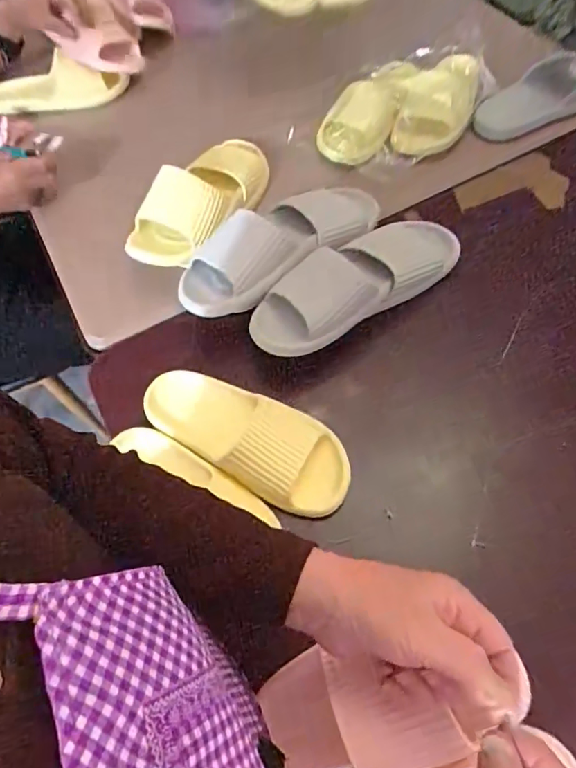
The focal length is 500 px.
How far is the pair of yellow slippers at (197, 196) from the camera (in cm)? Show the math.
Endpoints: (128, 255), (257, 146)
Real size ≈ 24.1 cm
Size in pixels = √((257 − 128)² + (255 − 146)²) = 169 px
Depth = focal length × real size ÷ size in pixels = 500 × 24.1 ÷ 169 = 71.3 cm
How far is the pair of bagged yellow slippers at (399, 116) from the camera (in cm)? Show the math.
Endpoints: (322, 122), (476, 102)
Real size ≈ 24.8 cm
Size in pixels = √((476 − 322)² + (122 − 102)²) = 155 px
Depth = focal length × real size ÷ size in pixels = 500 × 24.8 ÷ 155 = 80.0 cm
